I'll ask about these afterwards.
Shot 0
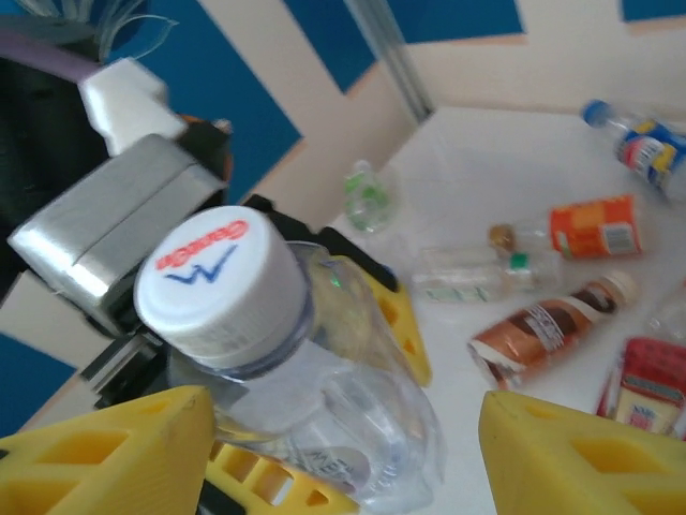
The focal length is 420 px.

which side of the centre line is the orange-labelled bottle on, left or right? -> Right.
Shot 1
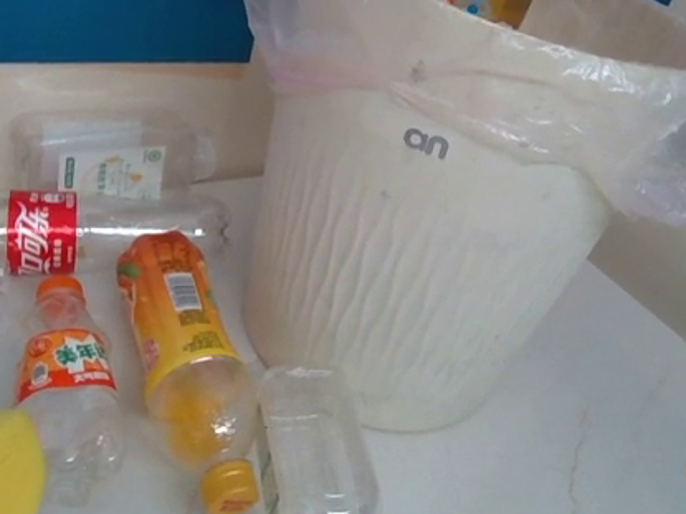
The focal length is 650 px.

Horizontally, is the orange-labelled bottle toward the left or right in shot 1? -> Left.
